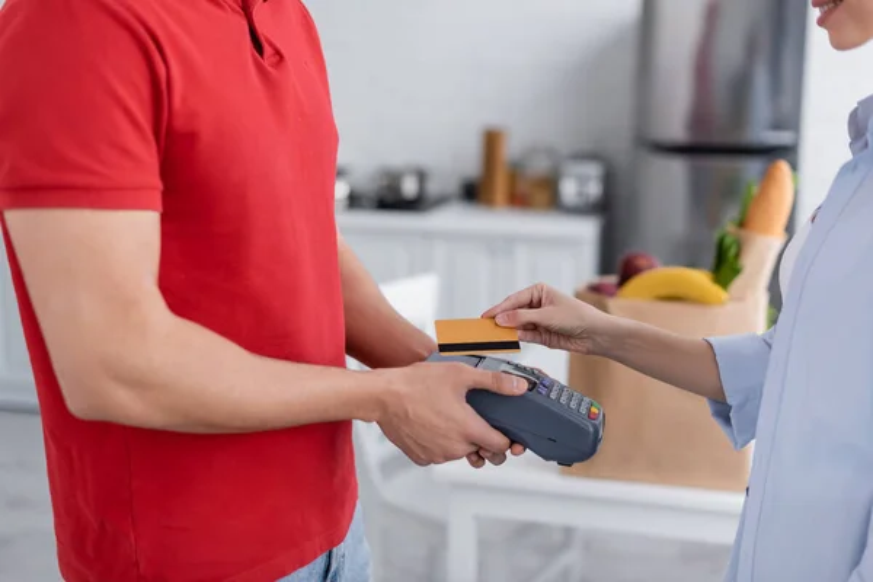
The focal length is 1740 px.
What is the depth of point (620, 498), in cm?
240.8
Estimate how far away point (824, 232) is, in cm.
179.8
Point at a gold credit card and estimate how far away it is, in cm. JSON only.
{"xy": [475, 336], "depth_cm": 198.8}
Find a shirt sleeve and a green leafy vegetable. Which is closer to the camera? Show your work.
Shirt sleeve: at (741, 383), depth ≈ 209.1 cm
Green leafy vegetable: at (731, 243), depth ≈ 246.8 cm
Comparison: 209.1 < 246.8
Closer to the camera: shirt sleeve
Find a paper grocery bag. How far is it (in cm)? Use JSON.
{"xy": [661, 408], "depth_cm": 237.4}
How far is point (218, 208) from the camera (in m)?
1.78
